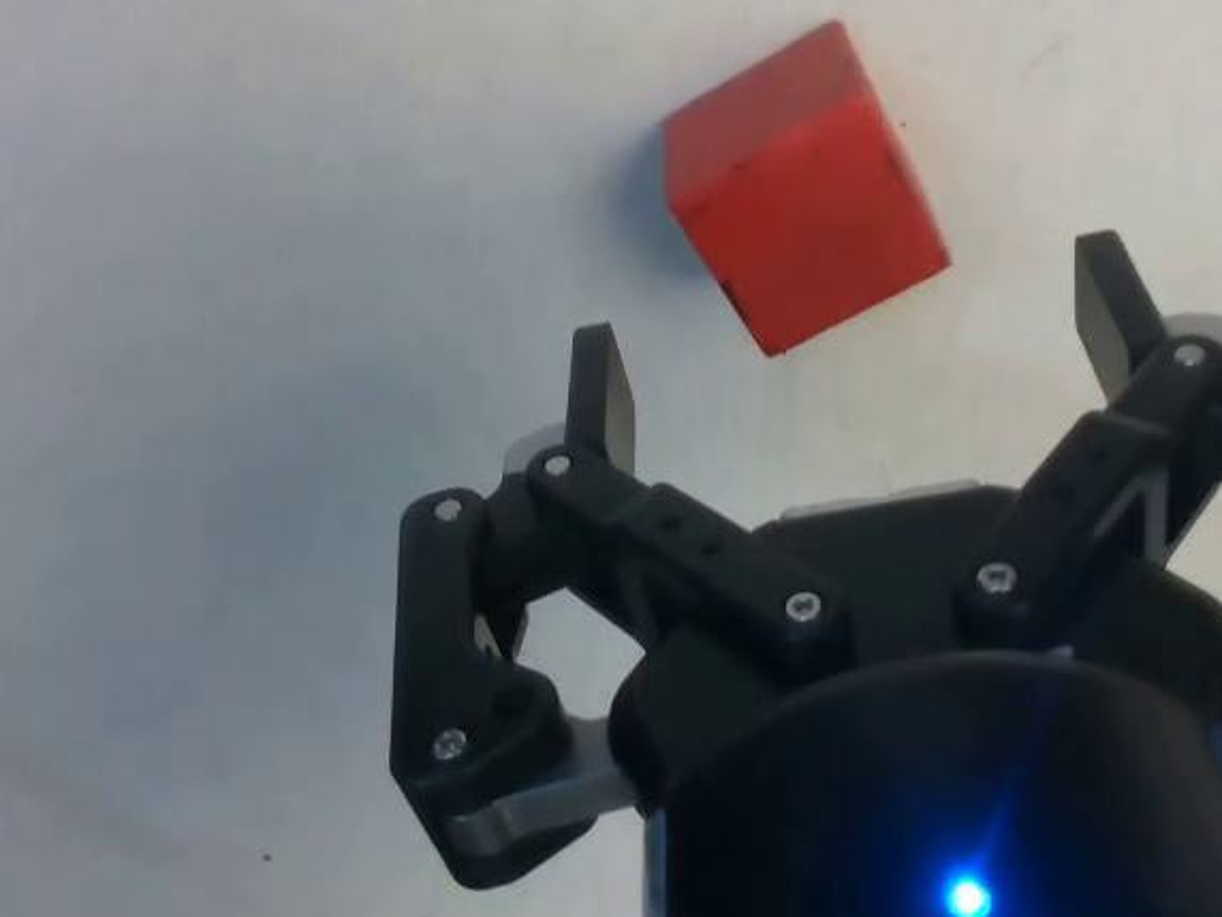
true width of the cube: 5.1 centimetres
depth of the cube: 28.8 centimetres
